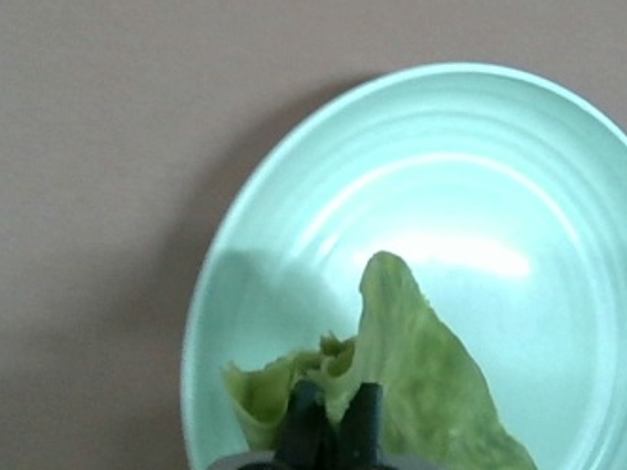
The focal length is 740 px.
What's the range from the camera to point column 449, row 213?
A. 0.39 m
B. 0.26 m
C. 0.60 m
B. 0.26 m
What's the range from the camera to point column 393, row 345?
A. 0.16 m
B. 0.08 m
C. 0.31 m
A. 0.16 m
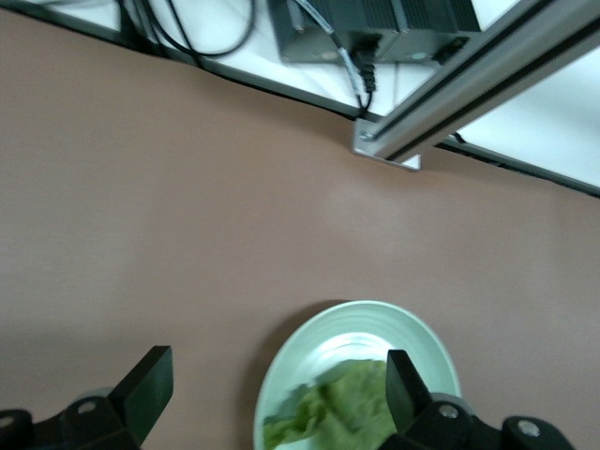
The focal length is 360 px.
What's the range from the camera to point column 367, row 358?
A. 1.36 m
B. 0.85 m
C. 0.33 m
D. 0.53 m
C. 0.33 m
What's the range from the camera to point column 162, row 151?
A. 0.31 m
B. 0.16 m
A. 0.31 m
